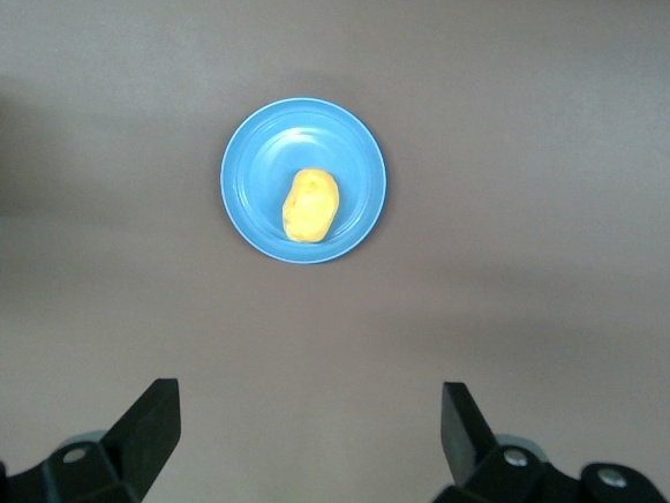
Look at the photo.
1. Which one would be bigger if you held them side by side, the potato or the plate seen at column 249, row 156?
The plate.
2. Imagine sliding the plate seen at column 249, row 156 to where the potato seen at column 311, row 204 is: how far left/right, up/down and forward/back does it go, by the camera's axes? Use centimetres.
7.7cm right, 6.0cm down and 2.8cm back.
